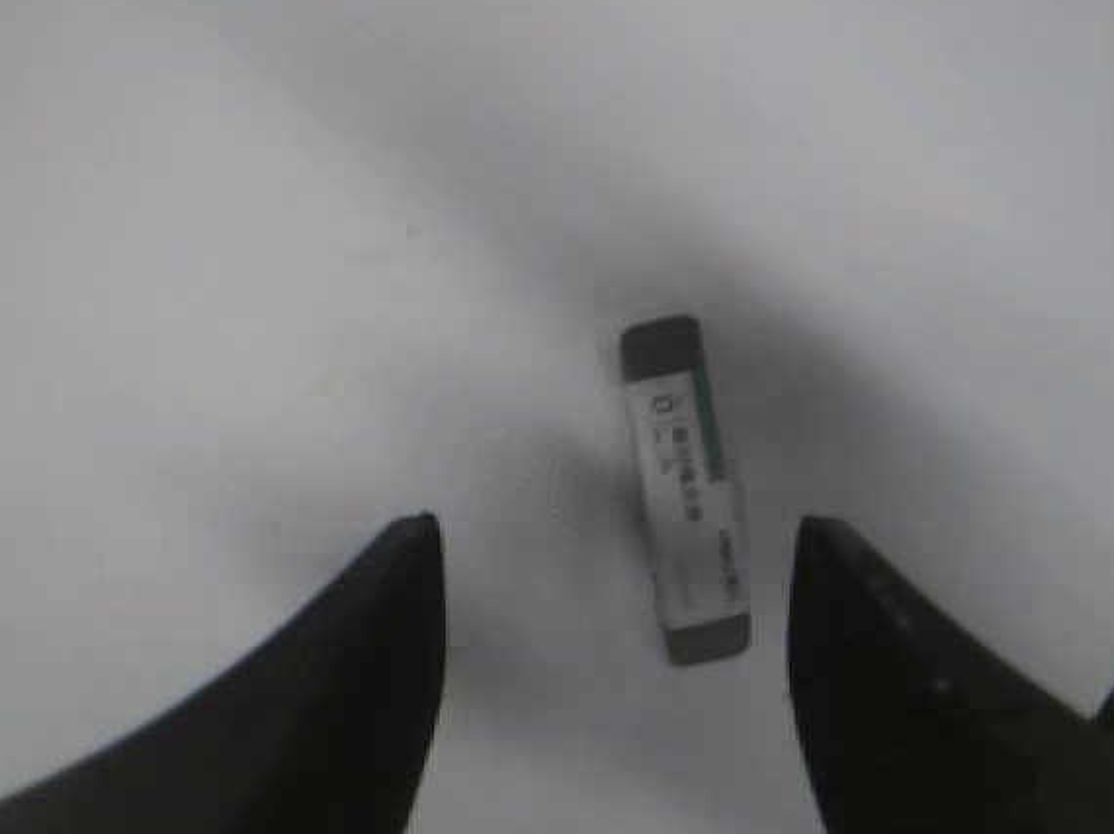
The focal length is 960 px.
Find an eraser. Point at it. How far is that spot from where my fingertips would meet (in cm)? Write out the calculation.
Where the fingertips would meet: pixel (616, 613), depth ≈ 12.0 cm
Eraser: pixel (686, 493), depth ≈ 17.5 cm
Forward = object depth − fingertip depth = 17.5 − 12.0 = 5.5 cm
Right of the fingertips ≈ 1.4 cm
Down from the fingertips ≈ -0.6 cm
Total distance = √(forward² + right² + down²) = √(5.5² + 1.4² + (-0.6)²) = 5.7 cm
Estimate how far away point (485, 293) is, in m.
0.184
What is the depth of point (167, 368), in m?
0.179
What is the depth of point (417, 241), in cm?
18.3
